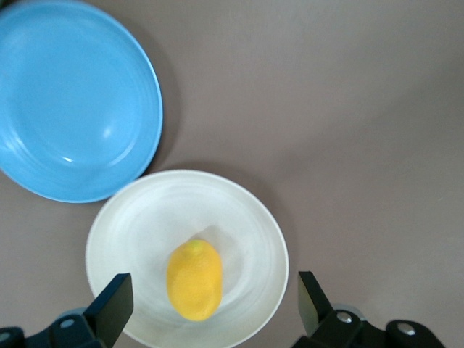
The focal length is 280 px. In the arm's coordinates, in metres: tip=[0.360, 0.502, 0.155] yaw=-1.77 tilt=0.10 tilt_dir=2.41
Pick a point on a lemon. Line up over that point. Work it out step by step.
Lemon: pixel (193, 275)
Spot straight below the gripper: (229, 203)
Offset right in the image ≈ -0.033 m
Offset up in the image ≈ -0.059 m
Image right, in the arm's axes = (cos(yaw), sin(yaw)) = (cos(-1.77), sin(-1.77)) = (-0.198, -0.980)
Image up, in the arm's axes = (-sin(yaw), cos(yaw)) = (0.980, -0.198)
Move = offset right · image right + offset up · image up = -0.033 · (-0.198, -0.980) + (-0.059) · (0.980, -0.198) = (-0.051, 0.044) m
Goal = tip + move = (0.360, 0.502) + (-0.051, 0.044) = (0.309, 0.546) m
Length of the move = √((-0.051)² + 0.044²) = 0.067 m
Lined up before the move (within 0.02 m)? 0.067 ≥ 0.02, so no
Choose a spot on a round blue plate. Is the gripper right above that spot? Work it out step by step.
Round blue plate: pixel (81, 104)
Spot straight below the gripper: (229, 203)
Offset right in the image ≈ -0.157 m
Offset up in the image ≈ 0.108 m
Image right, in the arm's axes = (cos(yaw), sin(yaw)) = (cos(-1.77), sin(-1.77)) = (-0.198, -0.980)
Image up, in the arm's axes = (-sin(yaw), cos(yaw)) = (0.980, -0.198)
Move = offset right · image right + offset up · image up = -0.157 · (-0.198, -0.980) + 0.108 · (0.980, -0.198) = (0.137, 0.132) m
Goal = tip + move = (0.360, 0.502) + (0.137, 0.132) = (0.497, 0.634) m
Length of the move = √(0.137² + 0.132²) = 0.190 m
Lined up (within 0.02 m)? 0.190 ≥ 0.02, so no
